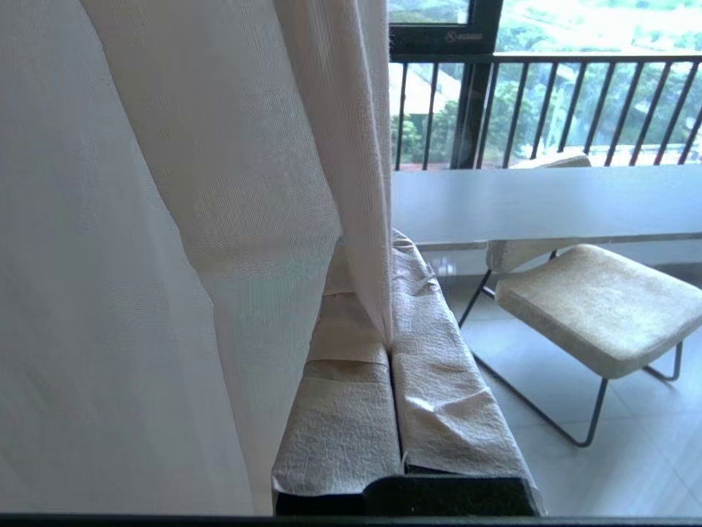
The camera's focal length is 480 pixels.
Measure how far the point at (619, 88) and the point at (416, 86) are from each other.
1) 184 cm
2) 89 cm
2) 89 cm
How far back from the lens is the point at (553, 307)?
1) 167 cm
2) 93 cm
1) 167 cm
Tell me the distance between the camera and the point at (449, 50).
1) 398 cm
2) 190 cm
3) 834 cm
2) 190 cm
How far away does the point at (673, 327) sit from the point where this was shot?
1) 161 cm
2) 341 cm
1) 161 cm
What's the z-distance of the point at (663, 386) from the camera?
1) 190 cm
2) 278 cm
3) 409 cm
1) 190 cm
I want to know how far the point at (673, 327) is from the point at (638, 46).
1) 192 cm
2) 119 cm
2) 119 cm
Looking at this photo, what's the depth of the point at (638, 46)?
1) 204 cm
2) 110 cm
1) 204 cm
